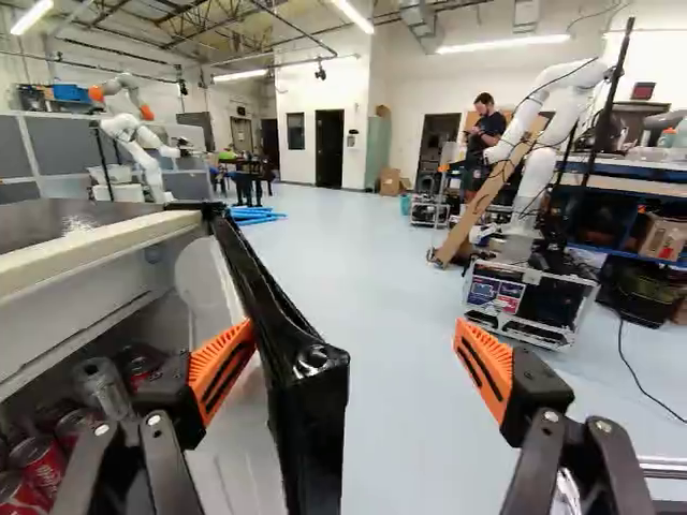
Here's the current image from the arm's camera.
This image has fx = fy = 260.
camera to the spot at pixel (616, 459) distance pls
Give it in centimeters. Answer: It's about 8.6 cm away.
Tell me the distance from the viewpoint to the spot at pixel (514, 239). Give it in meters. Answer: 1.397 m or so.
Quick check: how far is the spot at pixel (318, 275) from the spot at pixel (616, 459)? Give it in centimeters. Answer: Looks like 203.5 cm.
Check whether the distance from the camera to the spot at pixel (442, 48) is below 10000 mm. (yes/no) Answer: Yes.
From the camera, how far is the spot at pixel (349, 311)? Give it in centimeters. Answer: Depth: 160.6 cm.
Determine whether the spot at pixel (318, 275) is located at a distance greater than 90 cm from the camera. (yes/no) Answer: Yes.
